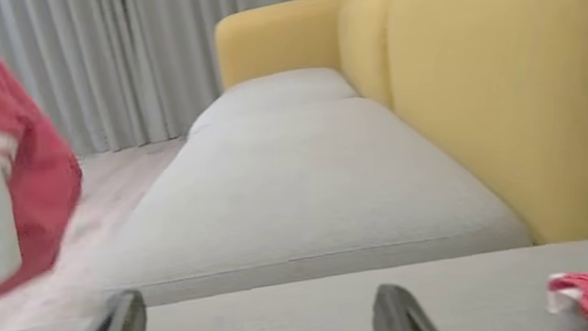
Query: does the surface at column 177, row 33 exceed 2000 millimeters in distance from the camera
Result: yes
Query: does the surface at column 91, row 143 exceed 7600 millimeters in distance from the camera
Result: no
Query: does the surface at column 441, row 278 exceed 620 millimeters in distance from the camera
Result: no
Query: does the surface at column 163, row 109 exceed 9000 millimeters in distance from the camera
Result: no
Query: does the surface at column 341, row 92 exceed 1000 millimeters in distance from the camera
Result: yes
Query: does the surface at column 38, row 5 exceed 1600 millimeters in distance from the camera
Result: yes
